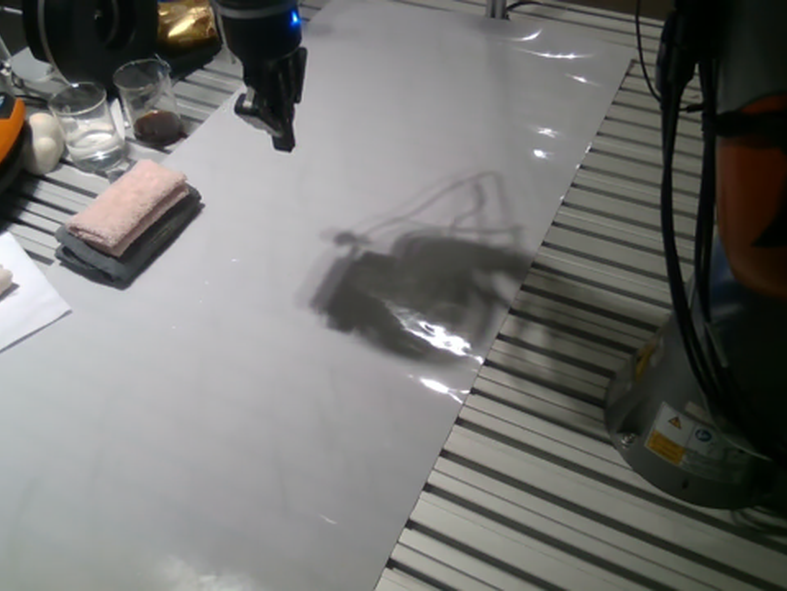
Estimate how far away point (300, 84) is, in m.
0.823
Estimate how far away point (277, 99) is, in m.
0.777
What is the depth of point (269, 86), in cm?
76.0
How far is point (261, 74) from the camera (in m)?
0.740
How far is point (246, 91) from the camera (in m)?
0.746
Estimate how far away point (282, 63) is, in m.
0.775
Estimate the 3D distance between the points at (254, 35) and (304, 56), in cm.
11.4
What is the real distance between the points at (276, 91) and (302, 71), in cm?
6.4
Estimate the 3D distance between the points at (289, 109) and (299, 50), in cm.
6.3
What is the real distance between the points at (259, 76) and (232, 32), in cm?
4.8
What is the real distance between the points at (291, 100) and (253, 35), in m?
0.112
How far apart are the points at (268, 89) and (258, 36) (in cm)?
6.1
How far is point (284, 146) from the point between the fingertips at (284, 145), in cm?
1.7
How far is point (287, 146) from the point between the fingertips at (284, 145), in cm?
1.7
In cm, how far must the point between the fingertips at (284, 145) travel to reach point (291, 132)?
1.9
